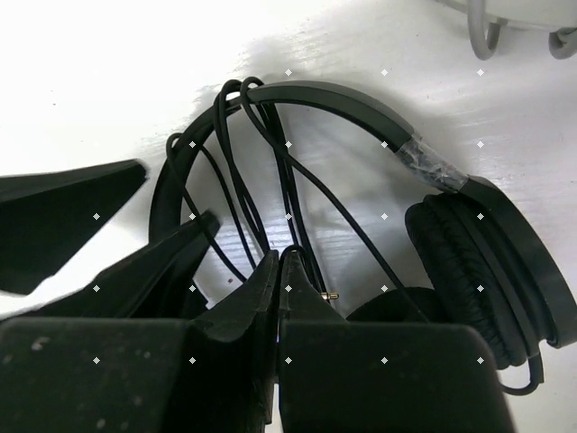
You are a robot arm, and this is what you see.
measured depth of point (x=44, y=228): 137 mm.
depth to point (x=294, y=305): 87 mm.
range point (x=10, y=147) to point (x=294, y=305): 209 mm.
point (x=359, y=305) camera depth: 195 mm.
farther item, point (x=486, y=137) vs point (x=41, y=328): Point (x=486, y=137).
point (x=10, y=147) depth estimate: 202 mm.
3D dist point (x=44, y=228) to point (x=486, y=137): 184 mm.
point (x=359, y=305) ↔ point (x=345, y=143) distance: 89 mm.
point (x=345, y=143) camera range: 162 mm.
